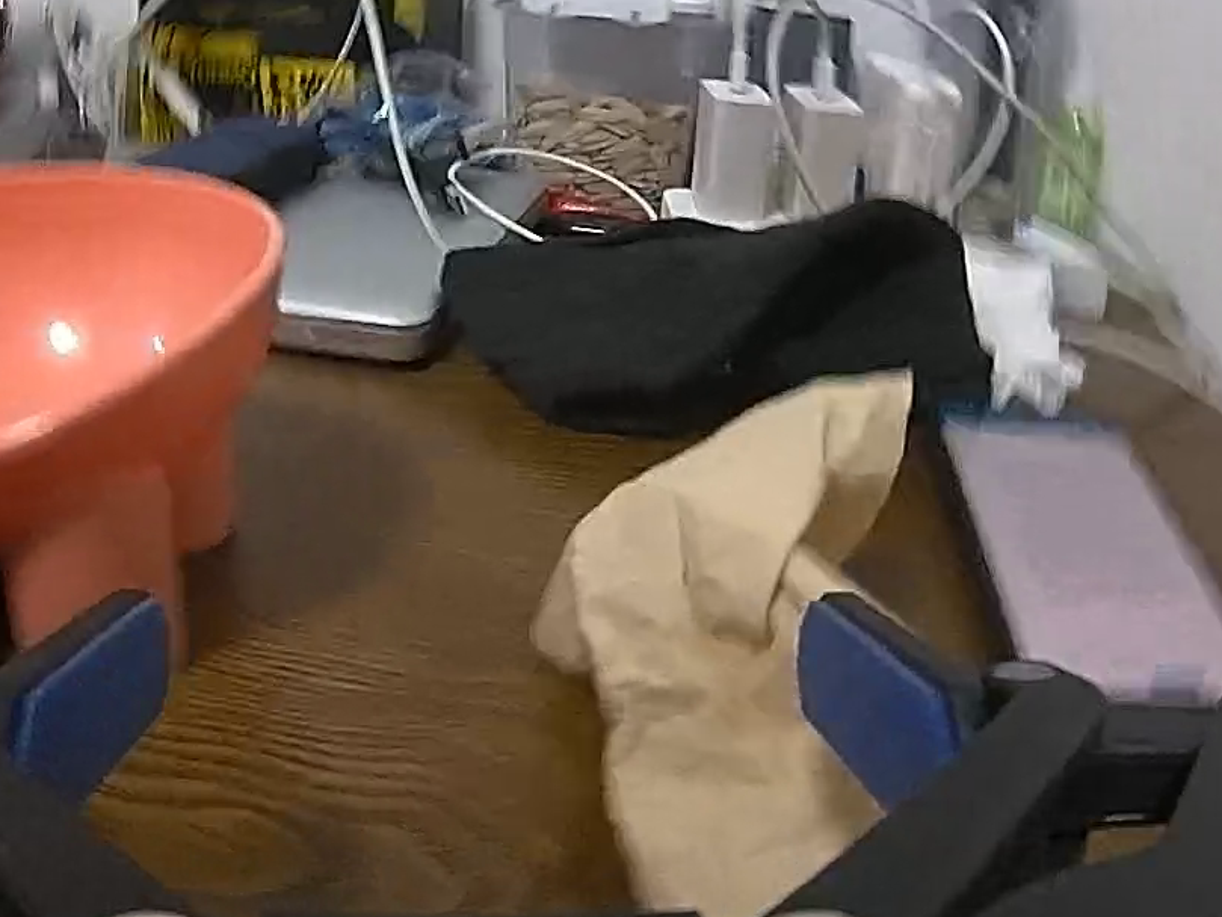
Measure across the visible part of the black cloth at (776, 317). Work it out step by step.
Physical size ≈ 17.3 cm
Edges: (469, 353), (969, 296)
Apparent size = sqrt((969 - 469)^2 + (353 - 296)^2) = 503 px
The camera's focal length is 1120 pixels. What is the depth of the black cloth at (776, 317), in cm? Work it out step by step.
Distance = focal length * physical size / apparent size = 1120 * 17.3 / 503 = 38.5 cm
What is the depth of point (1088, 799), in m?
0.08
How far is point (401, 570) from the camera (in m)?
0.28
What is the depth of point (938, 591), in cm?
26.5
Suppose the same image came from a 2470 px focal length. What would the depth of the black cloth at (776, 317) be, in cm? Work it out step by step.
Distance = focal length * physical size / apparent size = 2470 * 17.3 / 503 = 85.0 cm
